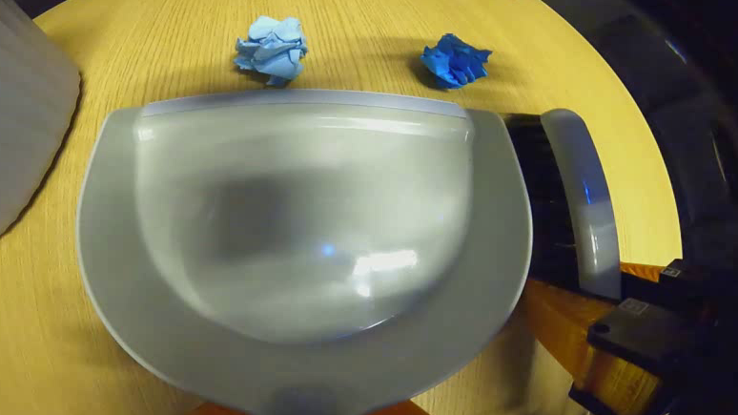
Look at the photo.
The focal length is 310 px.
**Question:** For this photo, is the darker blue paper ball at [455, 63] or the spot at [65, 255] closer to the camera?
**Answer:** spot at [65, 255]

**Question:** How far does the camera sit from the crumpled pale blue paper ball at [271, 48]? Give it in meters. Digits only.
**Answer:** 0.136

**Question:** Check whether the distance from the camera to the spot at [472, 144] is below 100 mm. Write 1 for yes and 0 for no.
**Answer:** 0

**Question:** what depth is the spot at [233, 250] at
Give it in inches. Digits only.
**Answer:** 5.1

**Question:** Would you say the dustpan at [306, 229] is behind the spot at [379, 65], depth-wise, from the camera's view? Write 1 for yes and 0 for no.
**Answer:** 0

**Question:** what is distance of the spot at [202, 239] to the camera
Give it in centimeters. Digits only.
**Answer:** 12.6

